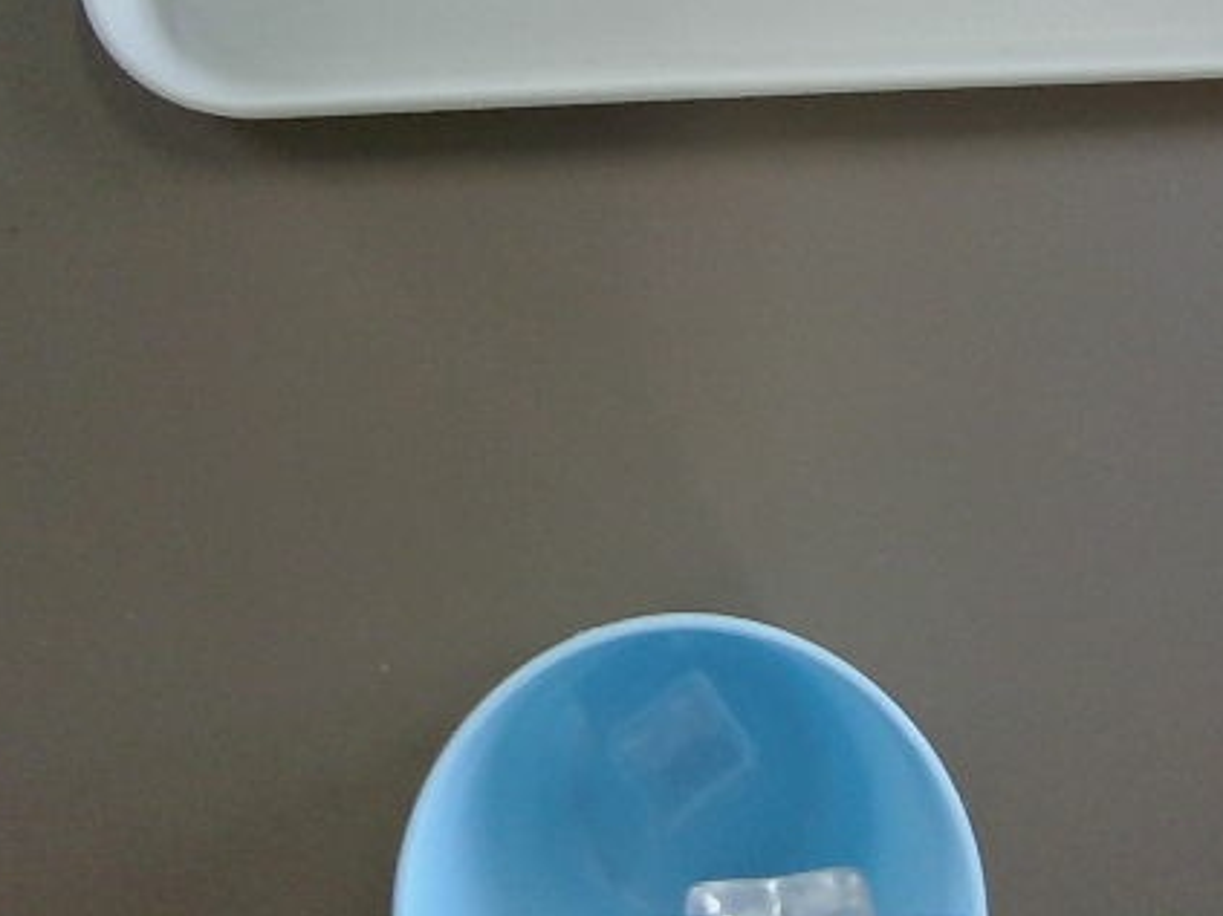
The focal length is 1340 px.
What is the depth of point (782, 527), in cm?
26.2
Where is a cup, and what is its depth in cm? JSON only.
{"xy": [484, 827], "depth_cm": 21.2}
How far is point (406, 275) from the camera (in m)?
0.269
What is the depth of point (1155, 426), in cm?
26.6
